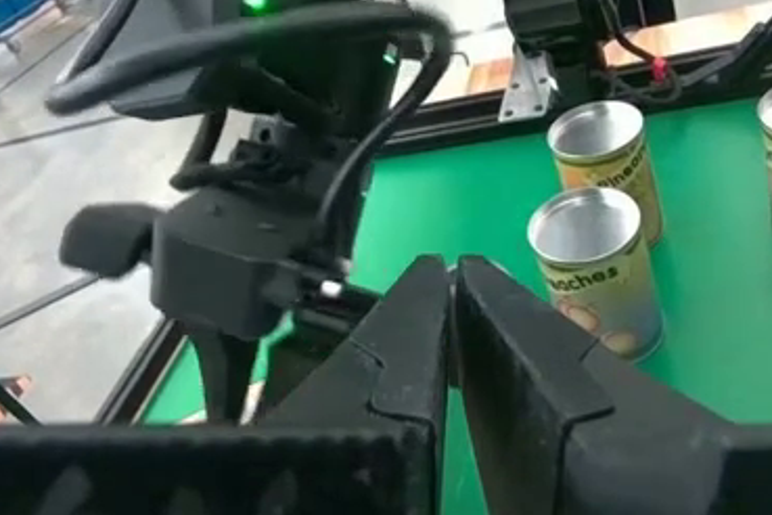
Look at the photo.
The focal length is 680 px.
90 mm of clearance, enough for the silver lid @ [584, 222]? yes
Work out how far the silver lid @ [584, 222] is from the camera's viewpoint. It's about 417 mm away.
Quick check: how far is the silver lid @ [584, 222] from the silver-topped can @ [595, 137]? It comes to 98 mm.
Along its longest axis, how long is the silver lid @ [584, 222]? About 68 mm, I think.
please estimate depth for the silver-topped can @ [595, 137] Estimated at 492 mm.
